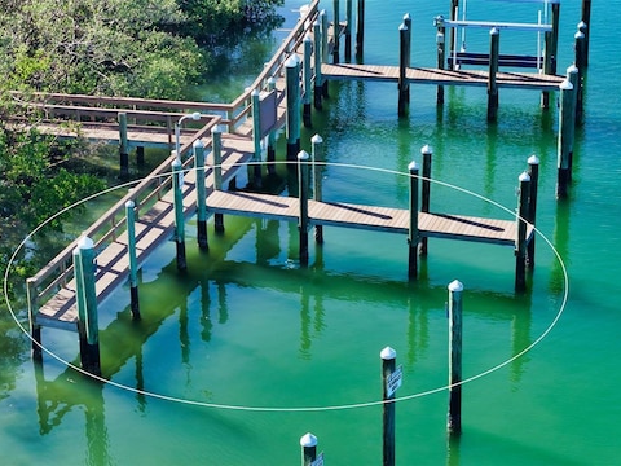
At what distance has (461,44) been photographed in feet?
149

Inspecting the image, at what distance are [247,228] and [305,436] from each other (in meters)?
13.0

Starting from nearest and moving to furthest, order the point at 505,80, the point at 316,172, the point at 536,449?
1. the point at 536,449
2. the point at 316,172
3. the point at 505,80

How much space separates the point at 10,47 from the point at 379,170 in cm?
997

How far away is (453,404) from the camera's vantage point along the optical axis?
25.5m

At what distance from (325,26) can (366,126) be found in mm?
3534

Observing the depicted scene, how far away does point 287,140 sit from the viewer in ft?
121

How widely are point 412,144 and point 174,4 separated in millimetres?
8690

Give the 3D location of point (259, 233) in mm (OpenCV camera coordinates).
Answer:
(-1228, 16, 34078)

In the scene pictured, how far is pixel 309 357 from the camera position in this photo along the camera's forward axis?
28.7 meters

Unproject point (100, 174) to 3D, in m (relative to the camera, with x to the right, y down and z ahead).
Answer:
(-5.43, -1.52, 36.69)

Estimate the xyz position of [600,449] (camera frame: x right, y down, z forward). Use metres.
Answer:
(5.20, 3.88, 25.32)

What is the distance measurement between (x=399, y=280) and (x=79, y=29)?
12.3 m

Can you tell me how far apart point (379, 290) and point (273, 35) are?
778 inches

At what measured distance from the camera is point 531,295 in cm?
3061

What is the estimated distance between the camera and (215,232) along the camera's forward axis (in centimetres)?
3384

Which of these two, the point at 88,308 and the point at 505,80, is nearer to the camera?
the point at 88,308

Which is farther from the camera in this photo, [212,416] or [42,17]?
[42,17]

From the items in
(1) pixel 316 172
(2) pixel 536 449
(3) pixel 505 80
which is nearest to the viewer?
(2) pixel 536 449

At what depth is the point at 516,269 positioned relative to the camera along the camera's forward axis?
3039cm

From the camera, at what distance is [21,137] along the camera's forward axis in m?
33.3

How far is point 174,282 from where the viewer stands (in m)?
31.6

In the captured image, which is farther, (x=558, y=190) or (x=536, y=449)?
(x=558, y=190)
